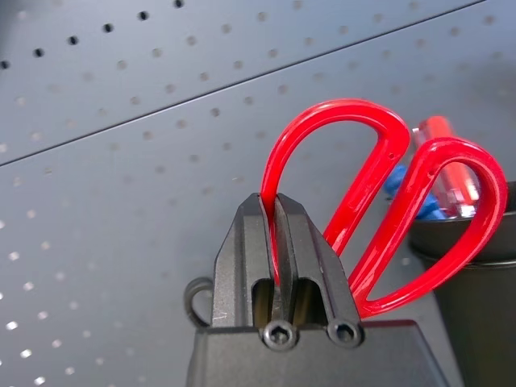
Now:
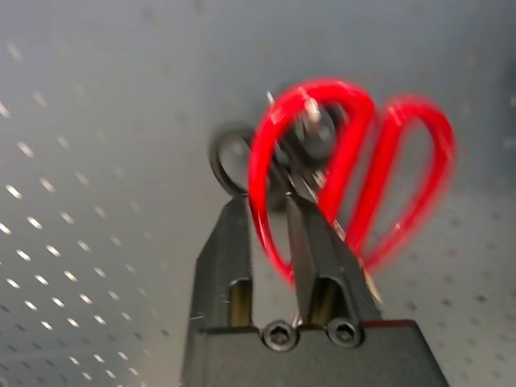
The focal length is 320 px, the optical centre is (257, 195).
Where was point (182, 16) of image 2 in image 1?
[165, 200]
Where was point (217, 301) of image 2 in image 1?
on the gripper
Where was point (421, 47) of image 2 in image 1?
[326, 209]
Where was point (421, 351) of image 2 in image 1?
on the gripper
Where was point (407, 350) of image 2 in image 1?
on the gripper
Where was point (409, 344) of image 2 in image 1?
on the gripper
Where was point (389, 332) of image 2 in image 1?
on the gripper
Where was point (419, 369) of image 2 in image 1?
on the gripper
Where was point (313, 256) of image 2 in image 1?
on the gripper
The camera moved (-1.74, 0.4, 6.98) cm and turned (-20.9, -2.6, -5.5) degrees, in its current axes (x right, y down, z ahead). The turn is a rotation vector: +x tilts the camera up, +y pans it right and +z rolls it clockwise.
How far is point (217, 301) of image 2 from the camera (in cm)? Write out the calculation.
Match in image 1: it moves with the camera, so can't triangulate
Estimated depth ~ 7.6 cm
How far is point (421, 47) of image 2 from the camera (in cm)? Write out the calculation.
Match in image 1: (326, 209)
Lens distortion: small
With the camera's turn undone = (326, 209) rotated by (20.9, 2.6, 5.5) degrees = (349, 96)
Disparity in x = 349 - 421 = -72 px
Pixels from centre = 349 - 257 = 92 px
Depth = (focal length * move right - pixels from centre * move ahead) / disparity = (320 * (-1.74) - 92 * 6.98) / (-72) = (-556.8 - 642.16) / (-72) = -1198.96 / (-72) = 16.7 cm
